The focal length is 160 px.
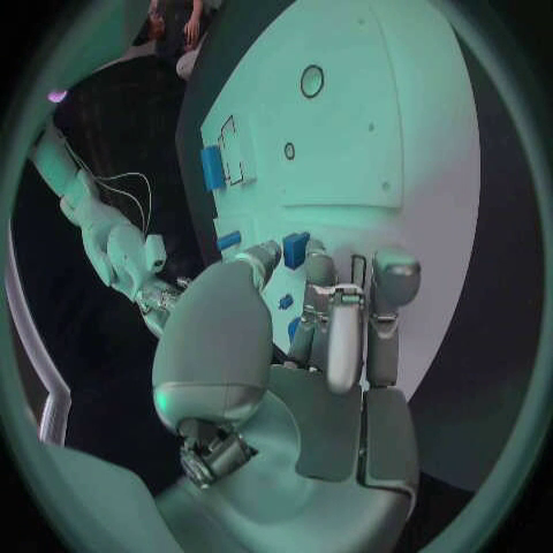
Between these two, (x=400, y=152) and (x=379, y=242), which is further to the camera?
(x=379, y=242)

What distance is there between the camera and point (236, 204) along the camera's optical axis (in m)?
0.235

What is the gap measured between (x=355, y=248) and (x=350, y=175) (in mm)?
44

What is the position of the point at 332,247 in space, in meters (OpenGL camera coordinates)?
(0.045, 0.021, -0.129)

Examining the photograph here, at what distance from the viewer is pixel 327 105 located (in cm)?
8.3

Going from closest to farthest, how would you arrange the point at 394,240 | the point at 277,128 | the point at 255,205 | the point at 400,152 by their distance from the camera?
the point at 400,152
the point at 394,240
the point at 277,128
the point at 255,205

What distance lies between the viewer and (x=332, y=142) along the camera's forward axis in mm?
93

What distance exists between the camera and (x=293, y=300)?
216 millimetres

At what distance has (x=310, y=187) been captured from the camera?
0.122 metres

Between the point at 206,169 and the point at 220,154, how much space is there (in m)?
0.030

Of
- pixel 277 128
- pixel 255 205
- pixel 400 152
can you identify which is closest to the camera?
pixel 400 152

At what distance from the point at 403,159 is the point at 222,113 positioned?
23.9cm

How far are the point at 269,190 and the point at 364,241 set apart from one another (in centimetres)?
11.2

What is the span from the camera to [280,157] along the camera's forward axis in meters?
0.133

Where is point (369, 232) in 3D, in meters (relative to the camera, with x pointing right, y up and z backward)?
(0.066, 0.026, -0.102)

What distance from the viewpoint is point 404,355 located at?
0.362 feet

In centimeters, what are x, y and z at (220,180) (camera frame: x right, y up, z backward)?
(-9.6, 12.8, -23.0)

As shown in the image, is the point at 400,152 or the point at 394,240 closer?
the point at 400,152

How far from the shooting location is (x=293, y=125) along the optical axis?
11.0cm

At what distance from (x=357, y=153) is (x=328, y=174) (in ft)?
0.085

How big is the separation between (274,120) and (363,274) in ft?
0.452

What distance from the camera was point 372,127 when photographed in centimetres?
7.0

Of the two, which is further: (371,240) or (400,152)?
(371,240)
